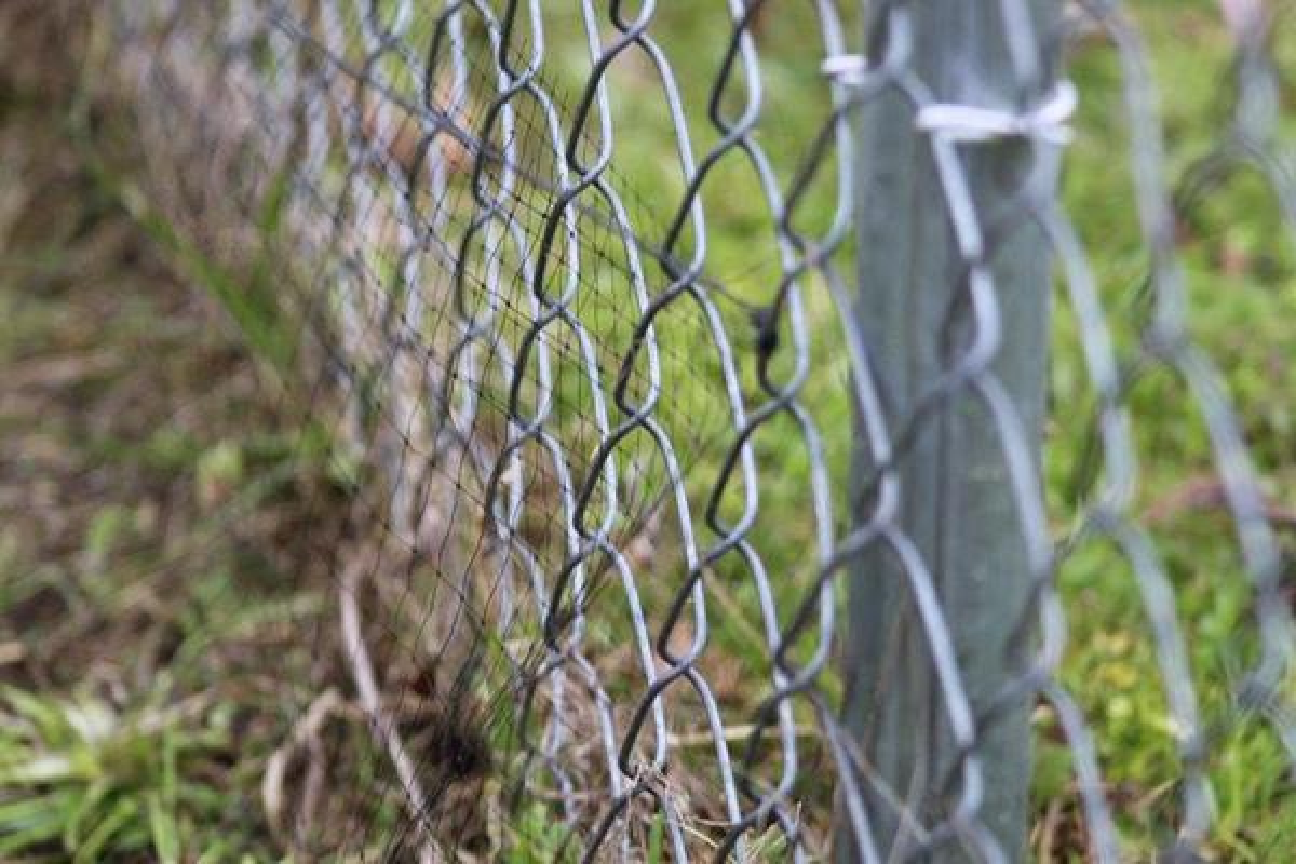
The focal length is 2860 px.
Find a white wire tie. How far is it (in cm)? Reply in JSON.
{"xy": [1003, 119], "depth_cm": 85.3}
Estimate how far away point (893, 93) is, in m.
0.891
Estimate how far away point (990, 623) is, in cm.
91.4
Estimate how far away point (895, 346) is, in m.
0.915
